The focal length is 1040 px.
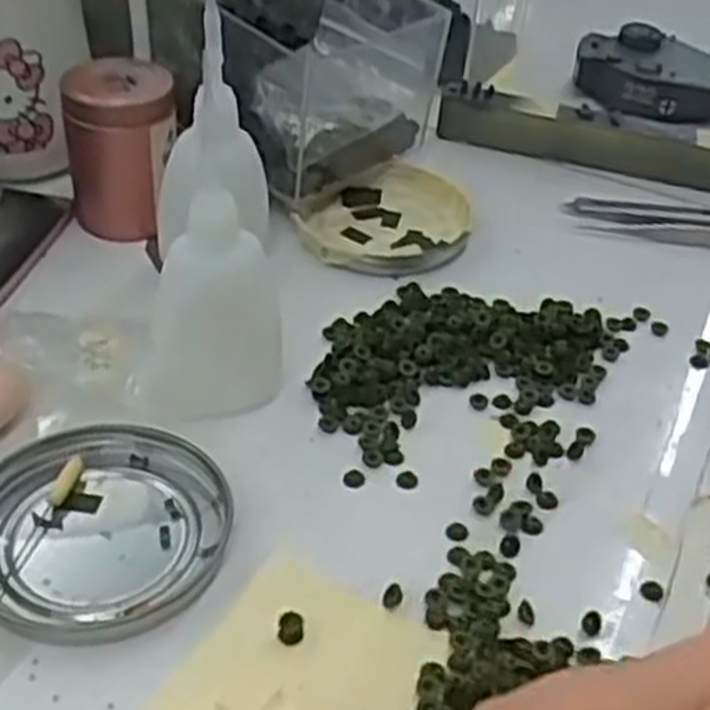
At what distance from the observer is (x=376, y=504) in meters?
0.344

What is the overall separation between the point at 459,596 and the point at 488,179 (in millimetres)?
250

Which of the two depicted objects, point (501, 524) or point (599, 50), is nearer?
point (501, 524)

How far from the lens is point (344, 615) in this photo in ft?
1.012

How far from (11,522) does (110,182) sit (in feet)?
0.540

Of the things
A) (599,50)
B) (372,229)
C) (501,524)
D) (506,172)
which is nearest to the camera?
(501,524)

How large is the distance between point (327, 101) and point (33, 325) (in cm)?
17.9

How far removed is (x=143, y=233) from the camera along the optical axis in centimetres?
45.3

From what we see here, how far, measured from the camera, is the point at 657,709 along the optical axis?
0.173m

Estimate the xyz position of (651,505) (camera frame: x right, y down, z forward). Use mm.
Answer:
(101, 51, 348)

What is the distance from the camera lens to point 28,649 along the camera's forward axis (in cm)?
29.4

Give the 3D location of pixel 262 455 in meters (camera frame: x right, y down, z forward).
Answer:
(-0.031, 0.034, 0.357)

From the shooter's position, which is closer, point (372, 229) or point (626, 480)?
point (626, 480)

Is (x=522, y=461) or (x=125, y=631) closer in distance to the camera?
(x=125, y=631)

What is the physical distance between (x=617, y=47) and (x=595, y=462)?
0.308 m

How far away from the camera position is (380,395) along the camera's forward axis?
1.238 feet

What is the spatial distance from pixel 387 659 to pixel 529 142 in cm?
31.0

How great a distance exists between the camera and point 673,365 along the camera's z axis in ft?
1.338

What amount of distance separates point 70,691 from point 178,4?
0.968ft

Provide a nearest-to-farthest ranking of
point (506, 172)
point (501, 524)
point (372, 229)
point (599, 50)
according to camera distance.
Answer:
point (501, 524) → point (372, 229) → point (506, 172) → point (599, 50)

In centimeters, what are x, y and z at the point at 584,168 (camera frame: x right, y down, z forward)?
(11.6, -9.5, 51.9)

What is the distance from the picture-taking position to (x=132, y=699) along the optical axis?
11.19 inches

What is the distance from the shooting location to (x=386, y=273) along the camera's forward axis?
44.1 cm
